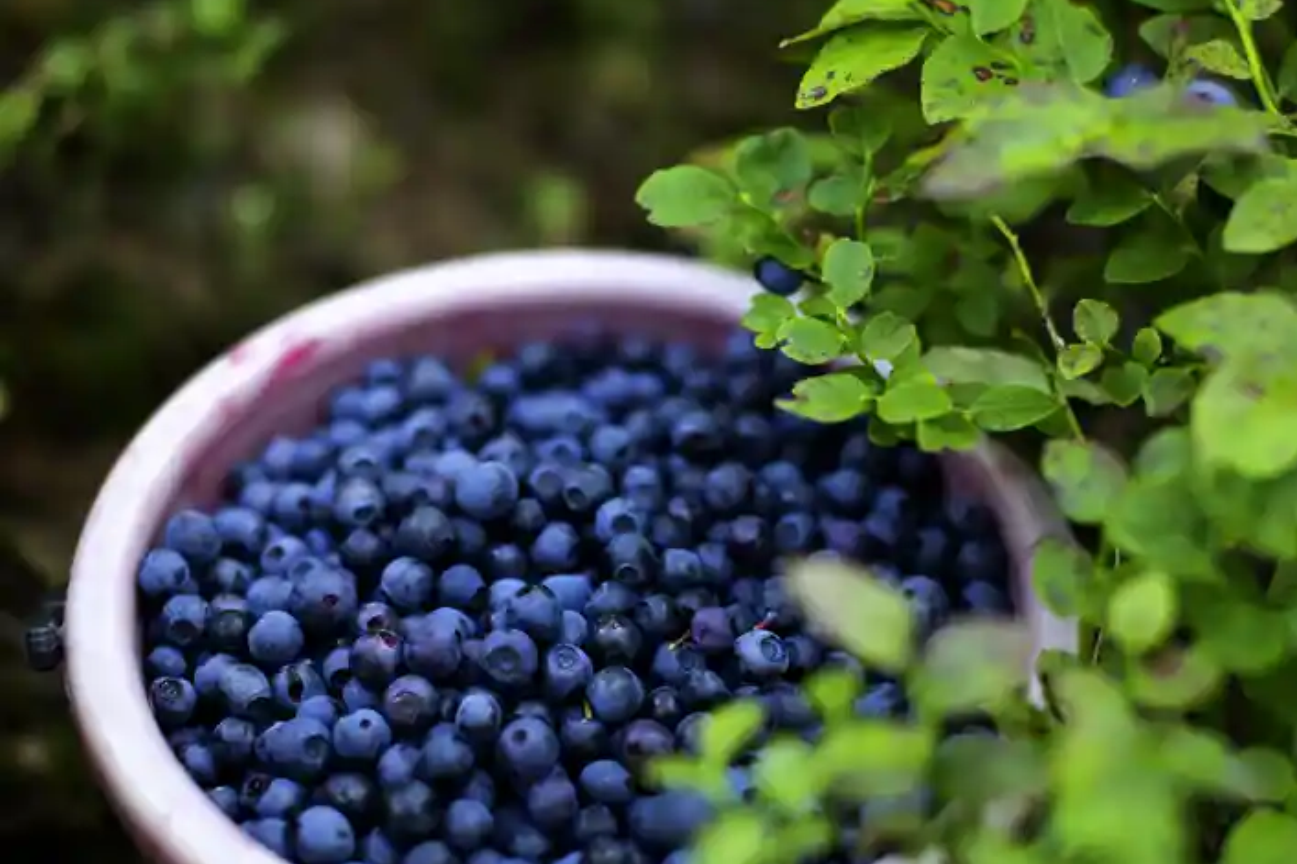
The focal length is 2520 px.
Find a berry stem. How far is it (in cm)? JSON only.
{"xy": [1044, 320], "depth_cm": 33.9}
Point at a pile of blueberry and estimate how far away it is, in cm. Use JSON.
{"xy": [527, 615], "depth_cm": 33.5}
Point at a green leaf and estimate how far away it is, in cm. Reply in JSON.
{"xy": [1081, 134], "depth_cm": 28.6}
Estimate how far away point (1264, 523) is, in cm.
28.9
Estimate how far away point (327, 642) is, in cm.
34.5
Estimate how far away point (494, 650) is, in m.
0.33
